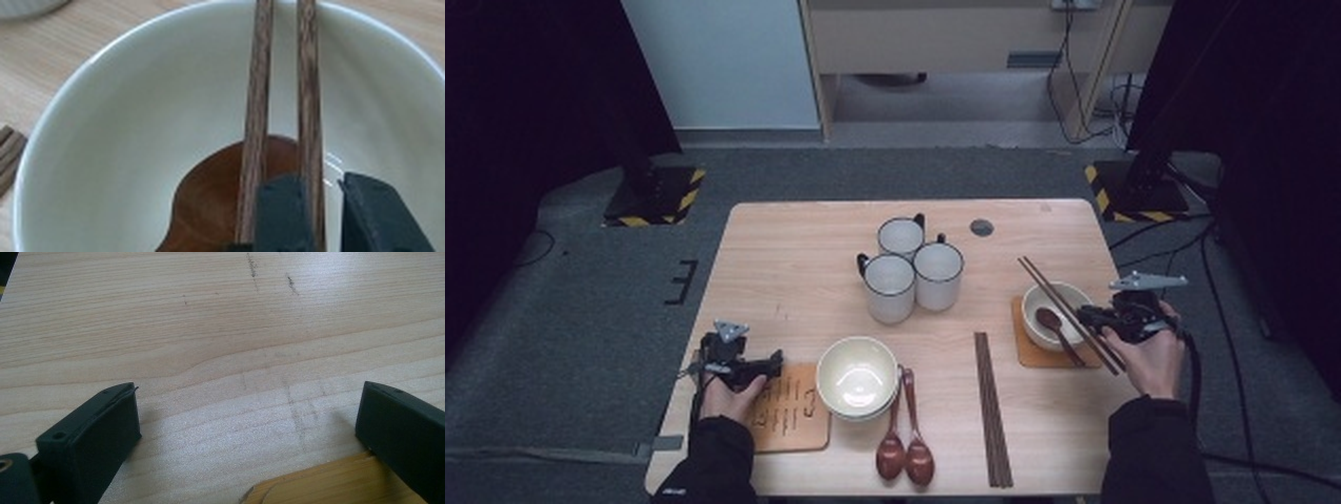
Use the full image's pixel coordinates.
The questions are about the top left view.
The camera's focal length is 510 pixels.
point (144, 229) depth (from camera): 18.1 cm.
the brown wooden spoon near (203, 210) camera distance: 15.4 cm.
the small white bowl near (72, 137) distance from viewpoint: 15.5 cm.
depth at point (144, 172): 17.9 cm.
camera depth of point (370, 22): 15.0 cm.
